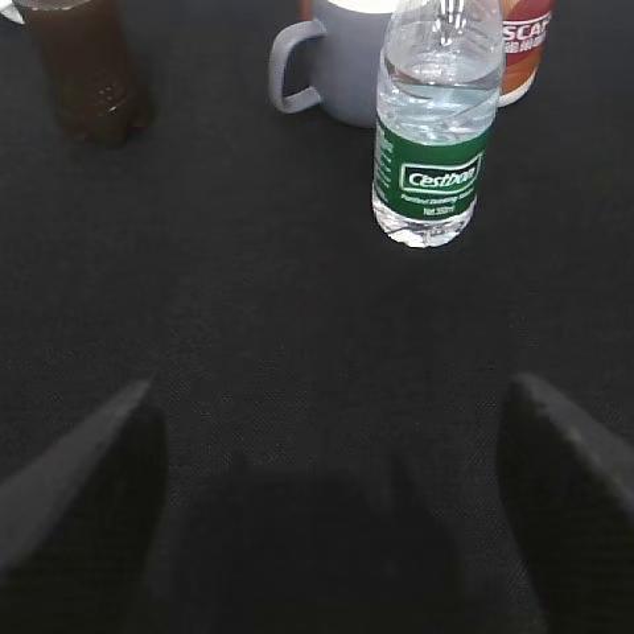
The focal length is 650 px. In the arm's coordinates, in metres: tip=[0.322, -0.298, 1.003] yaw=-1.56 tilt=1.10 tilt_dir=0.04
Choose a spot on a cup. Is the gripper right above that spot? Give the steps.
Cup: pixel (345, 29)
Going straight down, the gripper lands at: (355, 588)
Gap right in the image ≈ 0.005 m
Gap up in the image ≈ 0.226 m
Image right, in the arm's axes = (cos(yaw), sin(yaw)) = (cos(-1.56), sin(-1.56)) = (0.011, -1.000)
Image up, in the arm's axes = (-sin(yaw), cos(yaw)) = (1.000, 0.011)
Move = gap right × image right + gap up × image up = 0.005 × (0.011, -1.000) + 0.226 × (1.000, 0.011) = (0.226, -0.003) m
New position = tip + move = (0.322, -0.298) + (0.226, -0.003) = (0.548, -0.301) m
Distance to move = √(0.226² + (-0.003)²) = 0.226 m
Lined up (within 0.02 m)? 0.226 ≥ 0.02, so no
